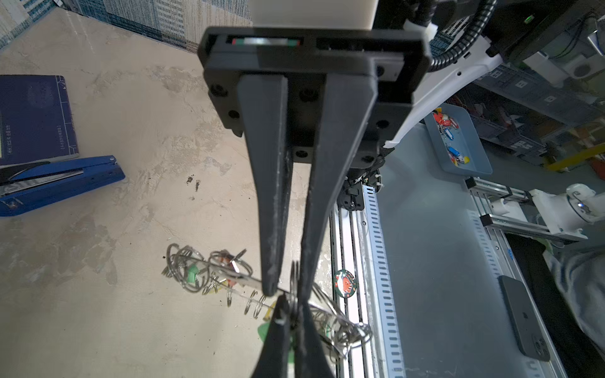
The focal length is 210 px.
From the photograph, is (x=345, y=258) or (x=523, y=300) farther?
(x=523, y=300)

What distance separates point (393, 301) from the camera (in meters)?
0.444

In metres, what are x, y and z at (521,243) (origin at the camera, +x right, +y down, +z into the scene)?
(0.759, 0.187, 0.694)

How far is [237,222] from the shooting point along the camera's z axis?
41.6cm

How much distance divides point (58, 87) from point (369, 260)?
2.351 ft

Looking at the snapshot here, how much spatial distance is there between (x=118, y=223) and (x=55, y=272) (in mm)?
91

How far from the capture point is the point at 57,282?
298mm

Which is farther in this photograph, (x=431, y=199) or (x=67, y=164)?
(x=431, y=199)

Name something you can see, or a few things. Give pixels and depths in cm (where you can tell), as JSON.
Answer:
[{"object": "dark blue notebook", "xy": [32, 117]}, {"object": "blue stapler", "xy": [59, 183], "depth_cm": 32.4}]

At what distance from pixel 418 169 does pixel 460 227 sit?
0.622 ft

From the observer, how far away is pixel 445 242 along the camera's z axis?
56.5 cm

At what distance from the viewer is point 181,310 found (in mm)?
327

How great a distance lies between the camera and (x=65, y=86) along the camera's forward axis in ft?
1.388

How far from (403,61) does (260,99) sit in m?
0.065

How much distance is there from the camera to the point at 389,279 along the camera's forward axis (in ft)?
1.521

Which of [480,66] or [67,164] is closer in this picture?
[480,66]

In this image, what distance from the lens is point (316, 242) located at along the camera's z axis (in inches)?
3.15

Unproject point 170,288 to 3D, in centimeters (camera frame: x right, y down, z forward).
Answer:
(-19.0, 15.7, 33.6)
